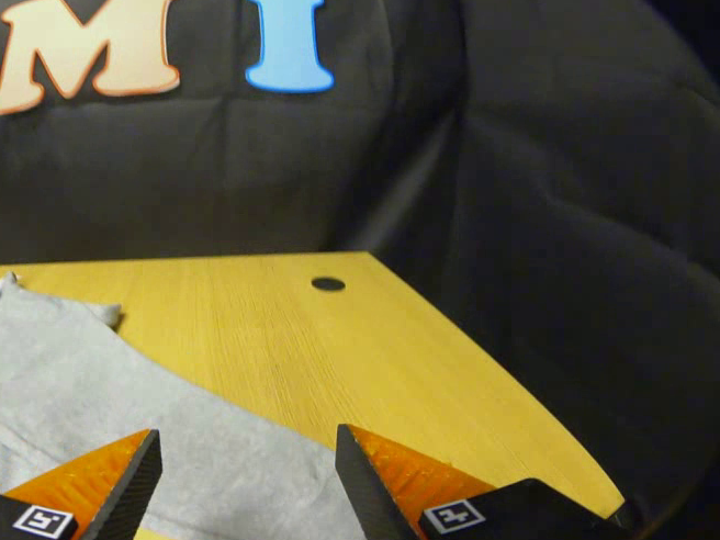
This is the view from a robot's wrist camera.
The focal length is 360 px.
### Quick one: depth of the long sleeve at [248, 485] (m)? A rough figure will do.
0.20

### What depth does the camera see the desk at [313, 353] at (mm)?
401

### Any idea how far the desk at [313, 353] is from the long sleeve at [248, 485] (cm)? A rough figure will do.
21

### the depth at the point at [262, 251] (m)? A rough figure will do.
0.70

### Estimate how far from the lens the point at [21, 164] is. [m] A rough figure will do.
0.38

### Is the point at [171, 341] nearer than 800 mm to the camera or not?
yes

